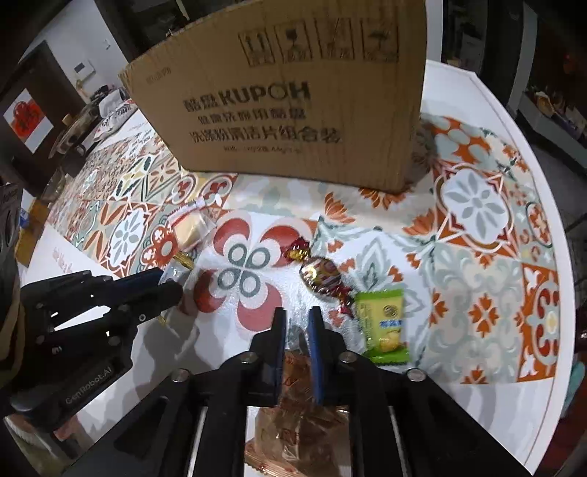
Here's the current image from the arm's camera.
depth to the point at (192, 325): 155 mm
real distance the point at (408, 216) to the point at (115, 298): 214 mm
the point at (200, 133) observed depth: 163 mm
